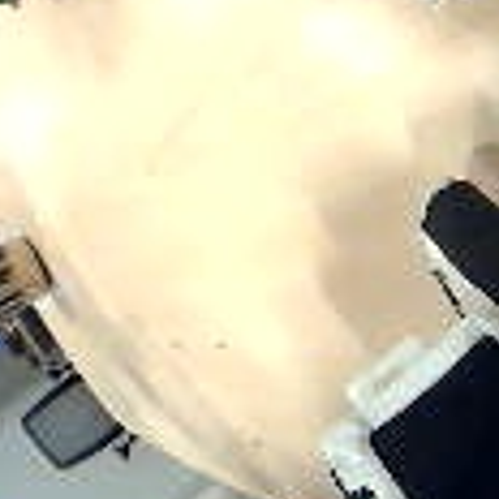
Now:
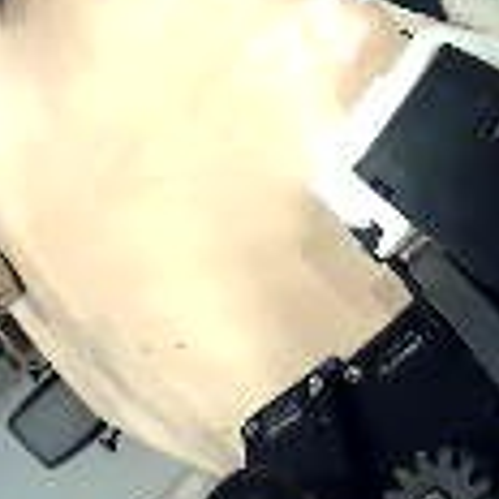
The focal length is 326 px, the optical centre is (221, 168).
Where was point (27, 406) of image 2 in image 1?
[44, 405]
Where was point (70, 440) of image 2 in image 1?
[85, 443]
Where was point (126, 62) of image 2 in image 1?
[185, 25]
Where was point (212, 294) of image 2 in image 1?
[263, 287]
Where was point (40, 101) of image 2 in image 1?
[86, 76]
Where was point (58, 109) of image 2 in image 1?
[104, 84]
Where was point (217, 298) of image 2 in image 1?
[267, 292]
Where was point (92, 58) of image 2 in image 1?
[147, 24]
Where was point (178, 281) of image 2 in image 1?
[224, 273]
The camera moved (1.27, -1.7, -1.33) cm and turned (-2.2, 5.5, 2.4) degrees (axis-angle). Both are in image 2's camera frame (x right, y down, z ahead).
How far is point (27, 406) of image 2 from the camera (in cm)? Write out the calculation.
Match in image 1: (44, 405)
Lens distortion: too large to triangulate
Depth ≈ 143.2 cm
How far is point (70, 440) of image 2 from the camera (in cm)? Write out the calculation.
Match in image 1: (85, 443)
Lens distortion: too large to triangulate
Depth ≈ 141.3 cm
